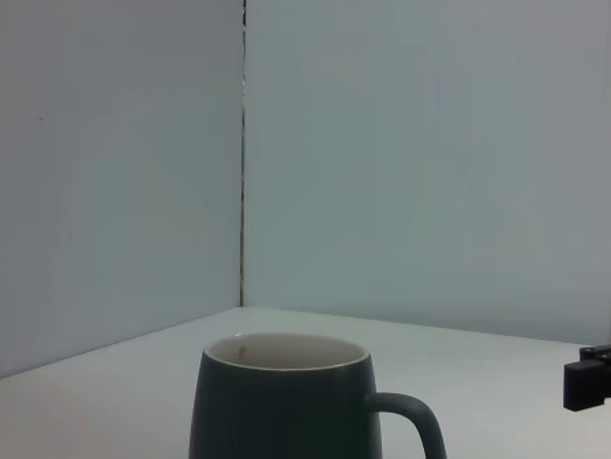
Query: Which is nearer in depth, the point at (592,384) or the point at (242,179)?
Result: the point at (592,384)
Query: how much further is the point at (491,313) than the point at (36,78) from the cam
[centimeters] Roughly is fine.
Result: 20cm
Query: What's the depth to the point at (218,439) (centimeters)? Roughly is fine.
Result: 37cm
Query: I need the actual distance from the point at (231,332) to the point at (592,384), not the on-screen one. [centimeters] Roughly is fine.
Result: 46cm
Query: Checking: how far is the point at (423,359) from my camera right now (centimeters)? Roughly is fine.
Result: 74cm
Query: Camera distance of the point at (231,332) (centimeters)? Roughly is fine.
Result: 82cm
